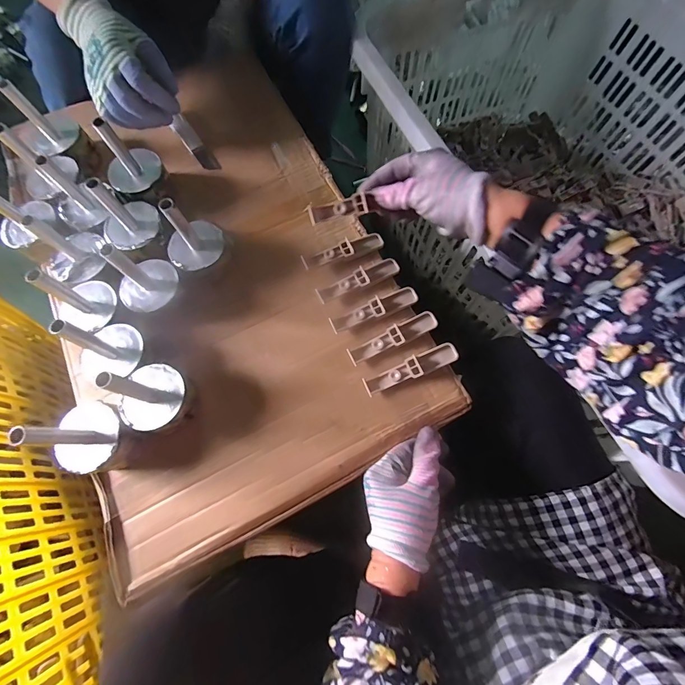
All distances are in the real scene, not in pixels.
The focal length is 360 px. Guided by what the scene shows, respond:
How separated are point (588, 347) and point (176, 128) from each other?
1.791ft

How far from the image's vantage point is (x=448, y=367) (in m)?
0.371

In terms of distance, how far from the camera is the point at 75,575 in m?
0.483

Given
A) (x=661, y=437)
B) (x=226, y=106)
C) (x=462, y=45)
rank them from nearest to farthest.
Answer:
(x=661, y=437) < (x=226, y=106) < (x=462, y=45)

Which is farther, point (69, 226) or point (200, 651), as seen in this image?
point (69, 226)

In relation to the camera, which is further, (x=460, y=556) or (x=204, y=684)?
(x=460, y=556)

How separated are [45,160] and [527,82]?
94.1 cm

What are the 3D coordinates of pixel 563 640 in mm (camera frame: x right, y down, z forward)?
(181, 245, 294)

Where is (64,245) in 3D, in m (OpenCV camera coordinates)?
(-0.285, -0.099, 0.367)

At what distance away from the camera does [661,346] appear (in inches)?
10.43

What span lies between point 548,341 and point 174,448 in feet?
1.237

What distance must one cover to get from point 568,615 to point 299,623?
0.261m

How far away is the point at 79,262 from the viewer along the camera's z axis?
386mm

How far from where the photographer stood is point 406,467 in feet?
1.095

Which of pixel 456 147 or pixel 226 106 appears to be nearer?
pixel 226 106

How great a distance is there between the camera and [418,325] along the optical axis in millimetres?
383

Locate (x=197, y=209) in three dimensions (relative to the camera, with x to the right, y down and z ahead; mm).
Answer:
(-177, -162, 437)

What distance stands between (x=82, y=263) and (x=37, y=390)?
33.8cm

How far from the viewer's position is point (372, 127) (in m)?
0.656

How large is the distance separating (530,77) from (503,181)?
29.5 centimetres

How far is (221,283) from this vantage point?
41.2 centimetres

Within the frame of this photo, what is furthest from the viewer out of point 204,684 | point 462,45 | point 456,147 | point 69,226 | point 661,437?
point 456,147

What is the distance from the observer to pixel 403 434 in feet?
1.164
